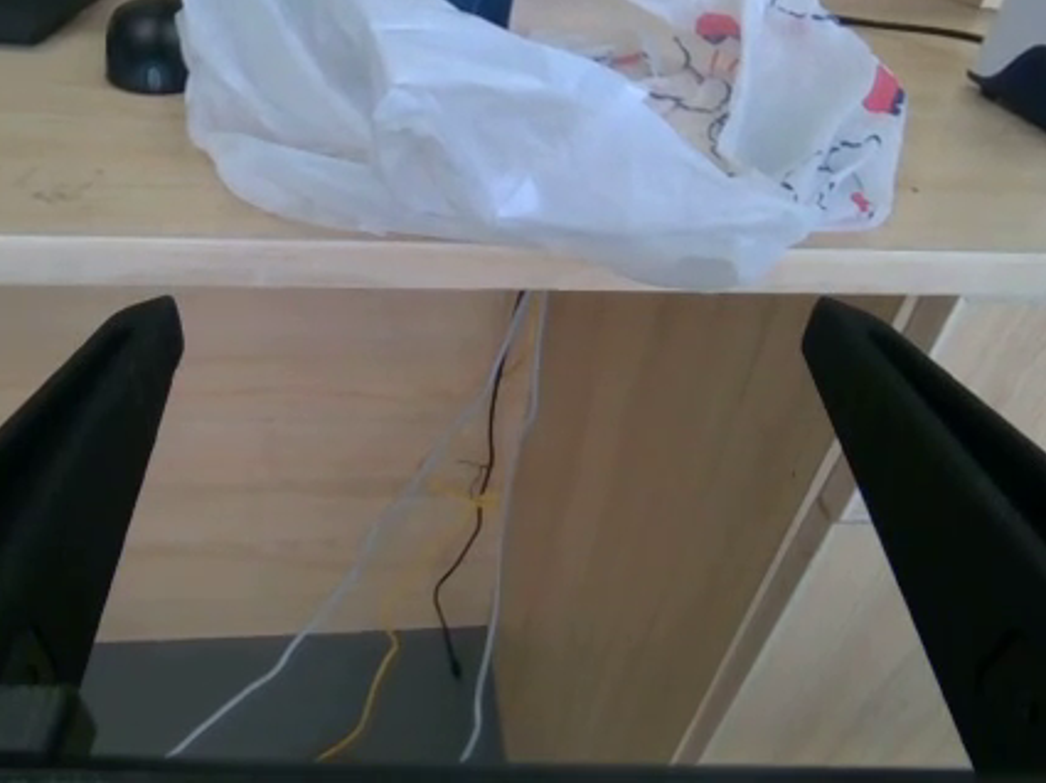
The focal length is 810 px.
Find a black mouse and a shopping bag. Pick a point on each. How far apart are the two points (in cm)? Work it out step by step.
Black mouse: at (146, 48), depth ≈ 37.6 cm
Shopping bag: at (513, 97), depth ≈ 18.0 cm
Offset in the image plane ≈ 17.4 cm
Depth offset = 37.6 - 18.0 = 19.6 cm
Total distance = √(offset in the image plane² + depth offset²) = √(17.4² + 19.6²) = 26.2 cm
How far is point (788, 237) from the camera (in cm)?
20.2
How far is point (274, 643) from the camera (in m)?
1.157
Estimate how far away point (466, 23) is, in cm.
18.3
